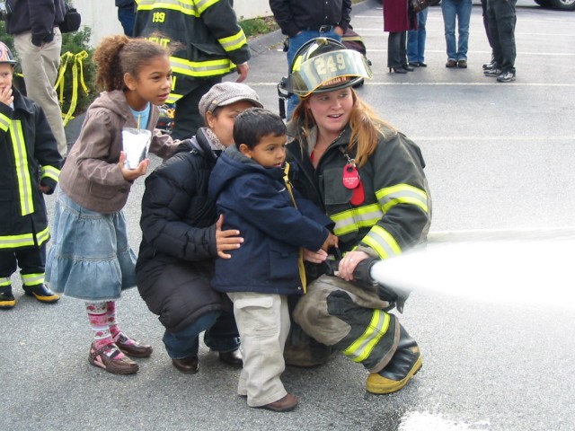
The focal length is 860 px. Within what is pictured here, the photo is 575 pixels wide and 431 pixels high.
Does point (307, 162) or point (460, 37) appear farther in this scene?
point (460, 37)

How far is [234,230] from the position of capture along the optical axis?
134 inches

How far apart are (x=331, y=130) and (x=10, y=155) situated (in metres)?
1.71

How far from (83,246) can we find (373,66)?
8.72m

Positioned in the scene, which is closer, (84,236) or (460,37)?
(84,236)

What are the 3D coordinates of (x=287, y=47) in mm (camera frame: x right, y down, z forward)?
(5, -1767, 9055)

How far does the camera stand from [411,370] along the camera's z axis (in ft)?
11.8

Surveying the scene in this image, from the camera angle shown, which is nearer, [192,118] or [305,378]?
[305,378]

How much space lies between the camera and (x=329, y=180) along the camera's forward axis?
3.58m

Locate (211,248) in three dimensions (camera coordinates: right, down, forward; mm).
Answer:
(-300, 129, 3406)

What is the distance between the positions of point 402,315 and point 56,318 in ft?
5.76

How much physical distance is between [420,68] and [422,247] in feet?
27.8

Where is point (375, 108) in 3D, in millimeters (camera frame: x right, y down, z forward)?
(945, -1158, 9312)

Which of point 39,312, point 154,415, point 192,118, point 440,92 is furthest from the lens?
point 440,92

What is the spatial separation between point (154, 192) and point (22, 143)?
1.16 m

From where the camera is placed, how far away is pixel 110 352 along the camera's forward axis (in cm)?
379

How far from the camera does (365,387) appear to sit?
3627 millimetres

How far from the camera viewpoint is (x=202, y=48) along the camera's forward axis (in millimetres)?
5914

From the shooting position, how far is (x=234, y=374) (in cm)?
377

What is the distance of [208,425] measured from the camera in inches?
133

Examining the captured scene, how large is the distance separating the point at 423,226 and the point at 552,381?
2.86ft

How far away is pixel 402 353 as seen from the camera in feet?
11.8

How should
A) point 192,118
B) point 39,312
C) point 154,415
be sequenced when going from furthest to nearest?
1. point 192,118
2. point 39,312
3. point 154,415
